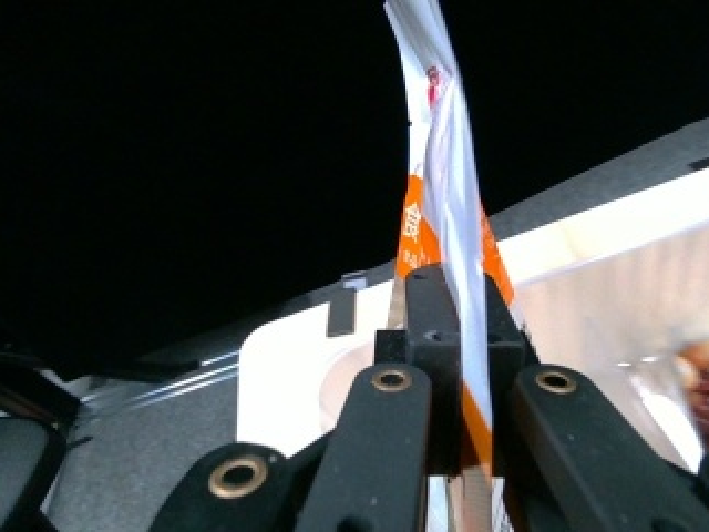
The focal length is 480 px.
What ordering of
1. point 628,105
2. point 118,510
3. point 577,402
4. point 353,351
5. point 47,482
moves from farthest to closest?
point 118,510
point 628,105
point 47,482
point 353,351
point 577,402

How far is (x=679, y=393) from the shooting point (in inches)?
9.87

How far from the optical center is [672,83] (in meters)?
0.900

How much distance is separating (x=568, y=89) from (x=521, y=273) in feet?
2.225

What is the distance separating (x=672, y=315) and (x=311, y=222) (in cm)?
74.2

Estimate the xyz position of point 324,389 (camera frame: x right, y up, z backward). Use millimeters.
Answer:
(-13, -57, -227)

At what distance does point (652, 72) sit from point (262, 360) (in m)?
0.931

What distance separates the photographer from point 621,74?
869mm

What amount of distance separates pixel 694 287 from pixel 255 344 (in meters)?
0.300

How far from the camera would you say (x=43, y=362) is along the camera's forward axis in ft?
3.633

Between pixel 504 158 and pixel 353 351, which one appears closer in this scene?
pixel 353 351

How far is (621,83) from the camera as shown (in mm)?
884

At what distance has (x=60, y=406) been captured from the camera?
1.265m

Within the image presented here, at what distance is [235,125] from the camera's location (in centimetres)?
78.9

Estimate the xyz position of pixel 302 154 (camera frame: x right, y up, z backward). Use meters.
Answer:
(-0.087, 0.192, -0.837)

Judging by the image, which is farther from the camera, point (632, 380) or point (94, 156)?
point (94, 156)

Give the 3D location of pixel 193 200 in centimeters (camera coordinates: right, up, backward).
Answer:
(-28.1, 11.5, -87.6)

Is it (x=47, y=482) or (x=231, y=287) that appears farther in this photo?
(x=231, y=287)

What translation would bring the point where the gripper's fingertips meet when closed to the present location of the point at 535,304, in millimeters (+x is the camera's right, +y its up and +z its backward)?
(71, -13, -122)

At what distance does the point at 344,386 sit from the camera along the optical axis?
0.232 m

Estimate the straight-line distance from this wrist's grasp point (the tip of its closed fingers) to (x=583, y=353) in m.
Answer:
0.192

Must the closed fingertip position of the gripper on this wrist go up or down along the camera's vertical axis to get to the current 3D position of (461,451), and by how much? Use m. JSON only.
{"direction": "down", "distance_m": 0.023}

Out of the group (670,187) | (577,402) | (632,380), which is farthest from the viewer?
(670,187)

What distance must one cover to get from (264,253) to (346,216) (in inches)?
7.20

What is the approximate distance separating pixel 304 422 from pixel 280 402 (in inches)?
1.03

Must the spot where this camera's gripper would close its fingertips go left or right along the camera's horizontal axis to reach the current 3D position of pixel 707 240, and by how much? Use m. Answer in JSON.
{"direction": "right", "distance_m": 0.154}

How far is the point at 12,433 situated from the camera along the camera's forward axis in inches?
12.80
